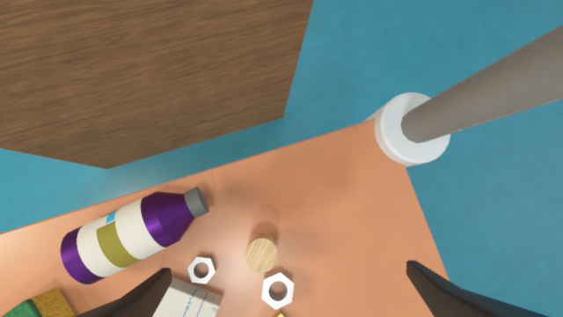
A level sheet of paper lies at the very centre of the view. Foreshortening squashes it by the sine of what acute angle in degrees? roughly 80 deg
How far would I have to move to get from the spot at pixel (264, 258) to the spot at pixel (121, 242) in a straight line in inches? roughly 5 inches
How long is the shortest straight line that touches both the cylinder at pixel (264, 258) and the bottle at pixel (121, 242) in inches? roughly 2 inches
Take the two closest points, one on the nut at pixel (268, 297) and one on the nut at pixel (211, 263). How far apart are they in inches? roughly 2 inches
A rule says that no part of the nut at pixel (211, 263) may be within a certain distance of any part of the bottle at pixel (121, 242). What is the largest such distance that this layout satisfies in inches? roughly 1 inch
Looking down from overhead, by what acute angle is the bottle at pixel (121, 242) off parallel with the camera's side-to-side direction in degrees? roughly 26 deg
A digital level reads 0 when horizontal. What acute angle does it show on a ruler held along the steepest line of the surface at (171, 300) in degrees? roughly 0 deg
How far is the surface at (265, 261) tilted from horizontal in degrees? roughly 0 deg
